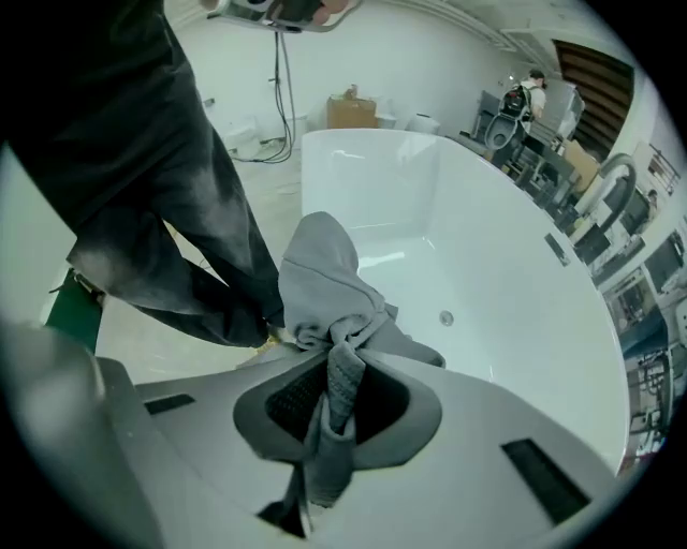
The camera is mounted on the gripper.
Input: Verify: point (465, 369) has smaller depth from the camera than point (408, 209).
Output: Yep
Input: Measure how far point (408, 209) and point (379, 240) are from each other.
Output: 22.8 cm
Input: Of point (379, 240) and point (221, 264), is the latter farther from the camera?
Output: Nope
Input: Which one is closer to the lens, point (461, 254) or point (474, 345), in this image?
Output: Point (474, 345)
